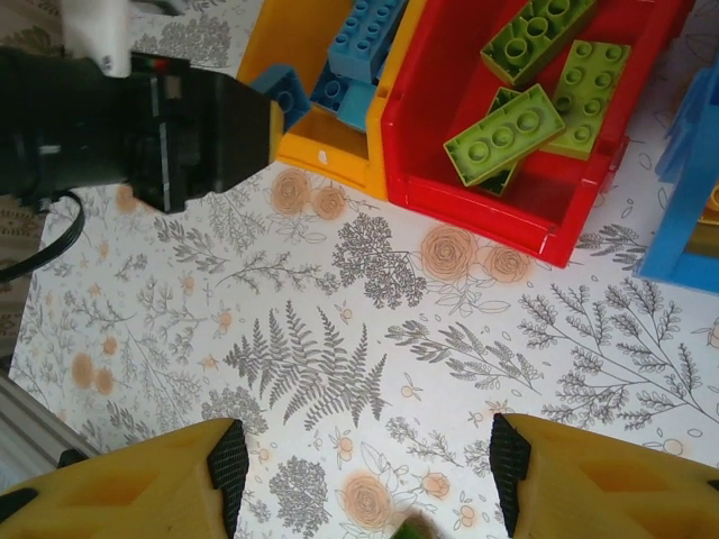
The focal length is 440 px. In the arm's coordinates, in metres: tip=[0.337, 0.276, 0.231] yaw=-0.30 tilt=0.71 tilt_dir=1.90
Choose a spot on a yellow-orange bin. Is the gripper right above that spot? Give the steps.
Yellow-orange bin: pixel (296, 30)
Where the gripper would land: (516, 356)
Gap right in the image: about -0.126 m
Gap up in the image: about 0.231 m
Image right, in the arm's axes = (cos(yaw), sin(yaw)) = (cos(-0.30), sin(-0.30)) = (0.955, -0.296)
Image up, in the arm's axes = (-sin(yaw), cos(yaw)) = (0.296, 0.955)
Move = gap right * image right + gap up * image up = -0.126 * (0.955, -0.296) + 0.231 * (0.296, 0.955) = (-0.052, 0.258) m
Goal = tip + move = (0.337, 0.276) + (-0.052, 0.258) = (0.285, 0.534) m
Distance to move = sqrt((-0.052)^2 + 0.258^2) = 0.263 m
Lined up (within 0.02 m)? 0.263 >= 0.02, so no
